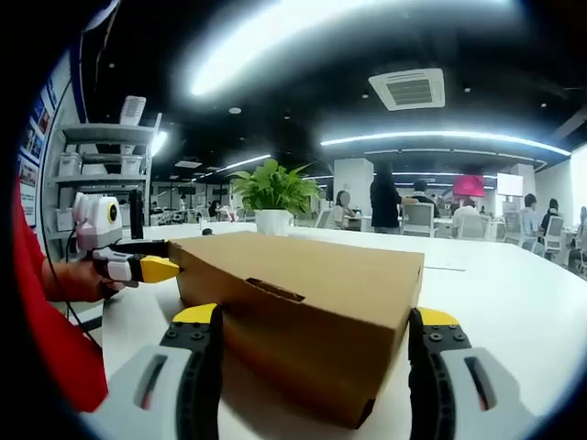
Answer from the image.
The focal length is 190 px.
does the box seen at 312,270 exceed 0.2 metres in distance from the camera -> No.
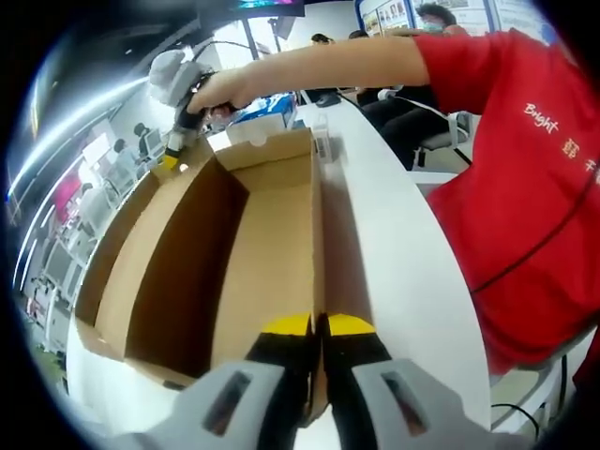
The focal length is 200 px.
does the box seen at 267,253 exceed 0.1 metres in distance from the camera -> Yes.
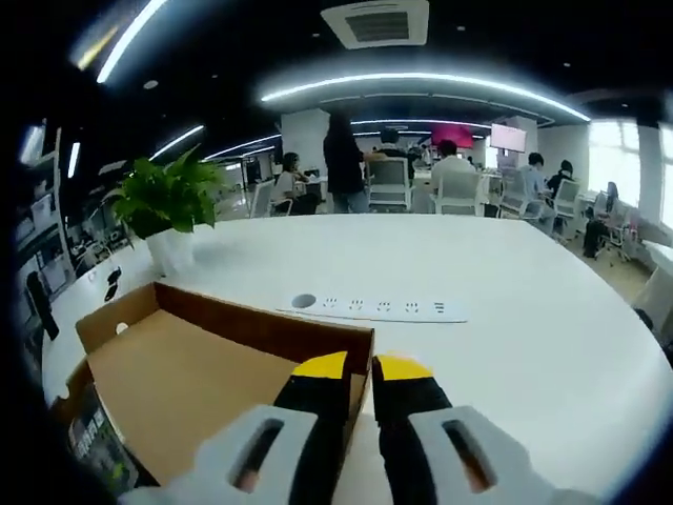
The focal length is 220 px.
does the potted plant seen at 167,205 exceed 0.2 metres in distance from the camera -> Yes.
